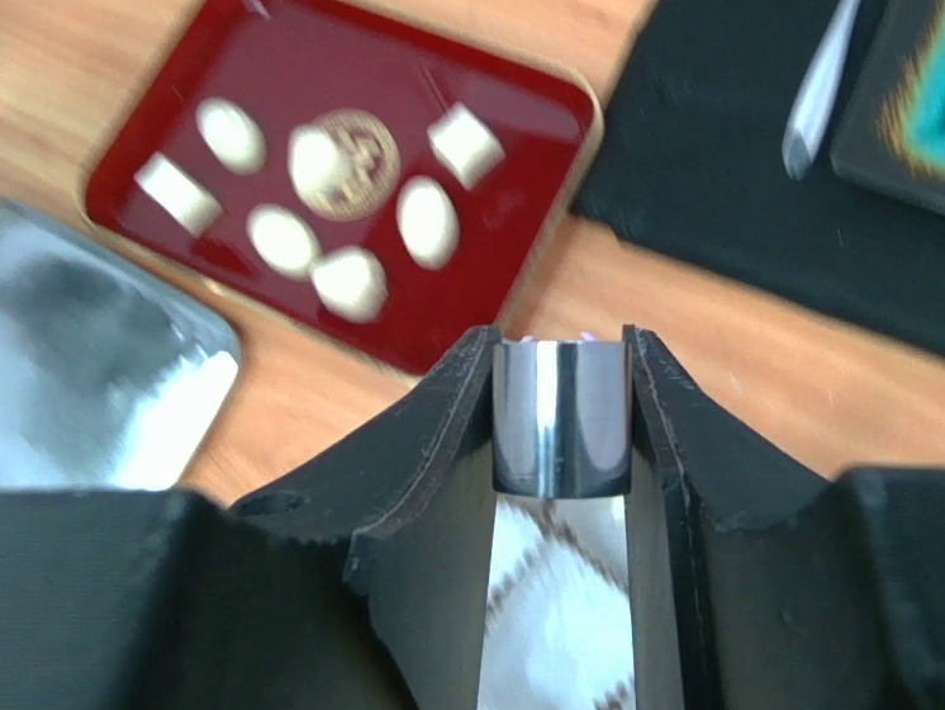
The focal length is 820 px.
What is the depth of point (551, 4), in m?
0.437
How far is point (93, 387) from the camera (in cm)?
39.8
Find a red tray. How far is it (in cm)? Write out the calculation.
Position in the image: (283, 51)
Edges: (273, 307), (408, 24)
Apparent size = sqrt((408 - 273)^2 + (307 - 24)^2) = 314 px
Actual size: about 16.3 cm
Depth = focal length * actual size / apparent size = 820 * 16.3 / 314 = 42.6 cm
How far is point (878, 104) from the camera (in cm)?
36.7
